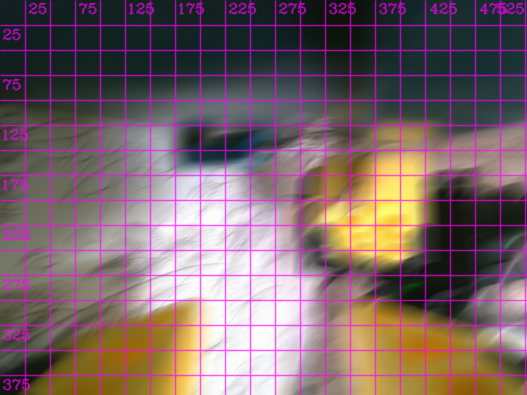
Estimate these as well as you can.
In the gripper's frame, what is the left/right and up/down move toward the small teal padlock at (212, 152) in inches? Left 0.8 inches and up 1.5 inches
